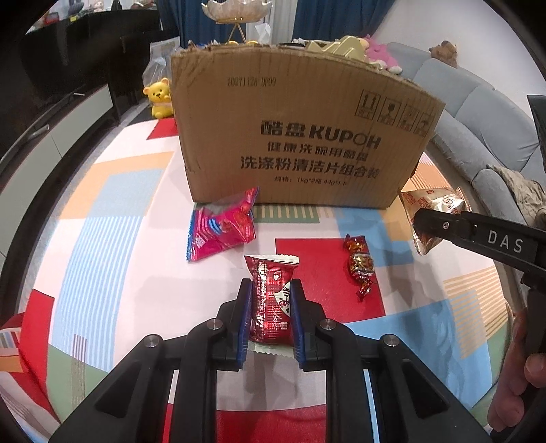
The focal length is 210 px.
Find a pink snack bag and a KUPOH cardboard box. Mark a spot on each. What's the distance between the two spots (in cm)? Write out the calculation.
Pink snack bag: at (220, 225), depth ≈ 16.4 cm
KUPOH cardboard box: at (310, 128), depth ≈ 14.5 cm
Offset in the image plane ≈ 10.2 cm
Depth offset = 16.4 − 14.5 = 1.9 cm
Straight-line distance = √(offset in the image plane² + depth offset²) = √(10.2² + 1.9²) = 10.4 cm
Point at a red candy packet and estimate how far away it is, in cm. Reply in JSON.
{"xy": [272, 271], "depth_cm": 11.6}
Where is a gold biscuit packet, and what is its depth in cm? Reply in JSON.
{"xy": [439, 199], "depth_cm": 12.9}
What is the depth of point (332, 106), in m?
0.129
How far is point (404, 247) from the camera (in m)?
0.205
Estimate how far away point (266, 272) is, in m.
0.115
